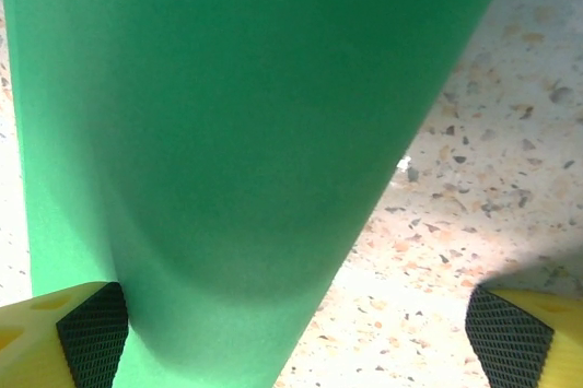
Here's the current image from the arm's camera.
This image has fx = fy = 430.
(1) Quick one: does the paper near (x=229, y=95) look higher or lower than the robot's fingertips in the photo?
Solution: The paper near (x=229, y=95) is higher in the photo.
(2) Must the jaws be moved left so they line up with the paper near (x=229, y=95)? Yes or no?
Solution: Yes.
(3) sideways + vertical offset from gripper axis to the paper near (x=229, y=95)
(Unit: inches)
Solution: It's 0.5 inches left and 1.8 inches up.
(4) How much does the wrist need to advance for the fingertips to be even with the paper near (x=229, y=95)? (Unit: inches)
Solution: Estimated 0.2 inches.
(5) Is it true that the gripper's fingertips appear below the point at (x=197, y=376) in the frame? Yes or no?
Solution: No.
